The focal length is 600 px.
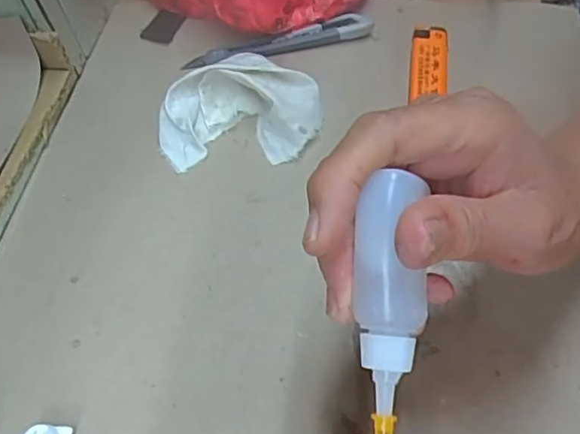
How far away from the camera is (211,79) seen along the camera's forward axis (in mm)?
377

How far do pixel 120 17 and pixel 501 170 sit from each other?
37.2 cm

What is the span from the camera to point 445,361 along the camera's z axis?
0.293 meters

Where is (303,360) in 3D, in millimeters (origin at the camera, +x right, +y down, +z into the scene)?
(7, 71, 304)

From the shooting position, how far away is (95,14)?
455mm

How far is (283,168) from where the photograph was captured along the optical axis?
368mm

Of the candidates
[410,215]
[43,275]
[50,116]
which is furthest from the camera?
[50,116]

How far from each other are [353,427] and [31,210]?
23.4cm

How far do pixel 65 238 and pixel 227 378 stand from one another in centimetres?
13.6

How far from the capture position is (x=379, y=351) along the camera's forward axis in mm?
189

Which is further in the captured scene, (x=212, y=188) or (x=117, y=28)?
(x=117, y=28)

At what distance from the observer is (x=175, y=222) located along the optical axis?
356 millimetres

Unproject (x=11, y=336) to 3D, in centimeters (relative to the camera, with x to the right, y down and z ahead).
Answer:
(-15.4, 6.6, 33.1)

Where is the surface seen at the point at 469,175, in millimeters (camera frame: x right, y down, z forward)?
(62, -15, 208)

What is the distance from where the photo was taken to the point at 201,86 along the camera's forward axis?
0.379 meters

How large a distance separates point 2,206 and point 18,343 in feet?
0.286

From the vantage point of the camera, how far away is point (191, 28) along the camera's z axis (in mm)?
450

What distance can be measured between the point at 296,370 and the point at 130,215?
0.139m

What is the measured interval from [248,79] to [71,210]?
0.137m

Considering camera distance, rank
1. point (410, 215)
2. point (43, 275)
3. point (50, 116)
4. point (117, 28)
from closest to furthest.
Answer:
point (410, 215), point (43, 275), point (50, 116), point (117, 28)

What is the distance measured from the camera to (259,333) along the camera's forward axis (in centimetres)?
31.4

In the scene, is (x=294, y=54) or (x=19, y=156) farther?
(x=294, y=54)

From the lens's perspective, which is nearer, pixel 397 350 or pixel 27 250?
pixel 397 350
